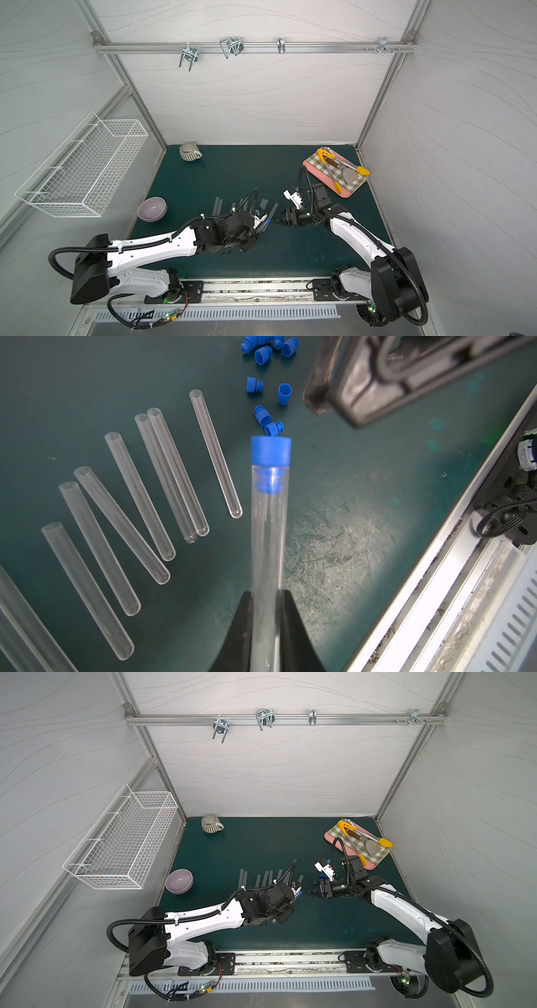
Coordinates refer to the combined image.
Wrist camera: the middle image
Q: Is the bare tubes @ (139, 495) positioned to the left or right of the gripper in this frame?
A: Left.
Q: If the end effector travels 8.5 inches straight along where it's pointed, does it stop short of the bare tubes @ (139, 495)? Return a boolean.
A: False
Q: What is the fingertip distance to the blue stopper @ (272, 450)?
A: Close to 0.072 meters.
